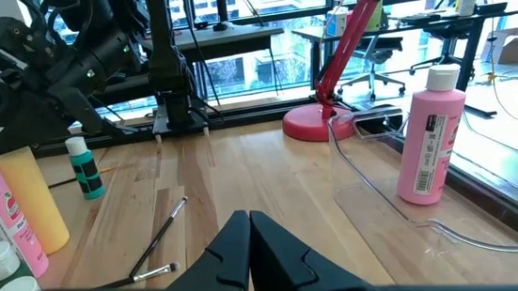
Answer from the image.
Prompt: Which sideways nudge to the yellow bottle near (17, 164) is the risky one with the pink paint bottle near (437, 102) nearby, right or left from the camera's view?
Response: right

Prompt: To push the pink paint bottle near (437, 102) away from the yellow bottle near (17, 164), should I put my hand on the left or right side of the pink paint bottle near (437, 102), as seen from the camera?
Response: left

